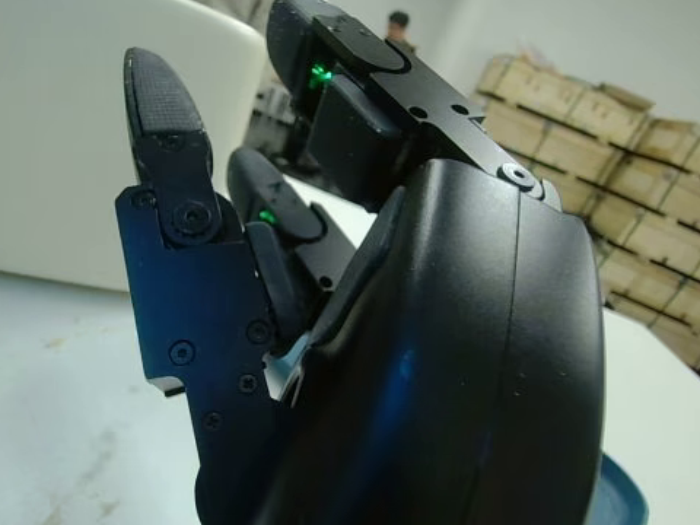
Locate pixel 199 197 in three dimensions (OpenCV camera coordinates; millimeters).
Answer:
(-27, -12, 77)

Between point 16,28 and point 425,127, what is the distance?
21.4cm

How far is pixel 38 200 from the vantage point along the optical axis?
0.762 feet

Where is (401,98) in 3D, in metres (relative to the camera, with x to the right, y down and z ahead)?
(0.010, -0.032, 0.087)

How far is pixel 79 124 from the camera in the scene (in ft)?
0.715

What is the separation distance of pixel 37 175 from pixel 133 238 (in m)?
0.210

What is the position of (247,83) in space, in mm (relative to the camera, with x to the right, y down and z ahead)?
(-56, -98, 236)

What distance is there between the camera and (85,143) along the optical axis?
0.736ft

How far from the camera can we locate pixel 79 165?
229mm

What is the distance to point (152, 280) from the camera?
72 mm

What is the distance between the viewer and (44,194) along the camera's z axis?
9.12 inches

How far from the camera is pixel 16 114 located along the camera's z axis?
20.6 cm

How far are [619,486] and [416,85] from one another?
0.333 metres

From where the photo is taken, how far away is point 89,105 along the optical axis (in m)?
0.214

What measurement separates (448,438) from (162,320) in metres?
0.048

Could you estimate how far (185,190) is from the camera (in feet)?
0.252
